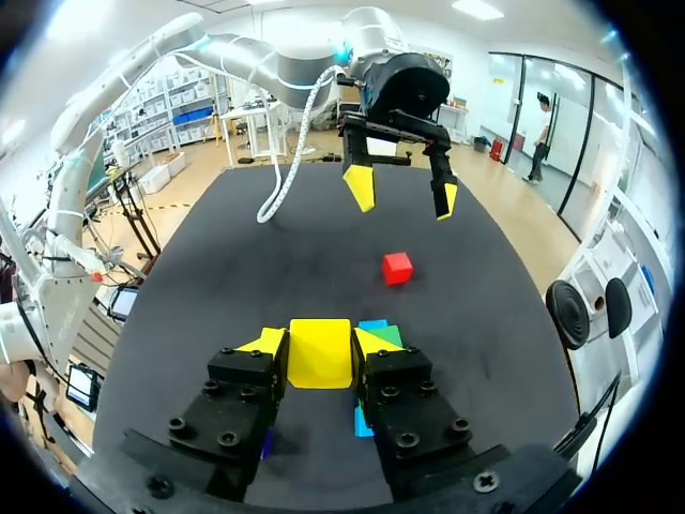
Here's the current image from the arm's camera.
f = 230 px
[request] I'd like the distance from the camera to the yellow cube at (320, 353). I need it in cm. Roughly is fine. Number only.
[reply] 9
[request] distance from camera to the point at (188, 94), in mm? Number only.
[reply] 2911
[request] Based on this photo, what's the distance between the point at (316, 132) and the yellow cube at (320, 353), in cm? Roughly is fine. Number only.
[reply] 399
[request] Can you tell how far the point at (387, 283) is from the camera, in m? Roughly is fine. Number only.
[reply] 0.29
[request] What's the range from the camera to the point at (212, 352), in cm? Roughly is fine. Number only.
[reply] 22
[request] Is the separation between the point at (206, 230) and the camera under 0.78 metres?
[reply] Yes
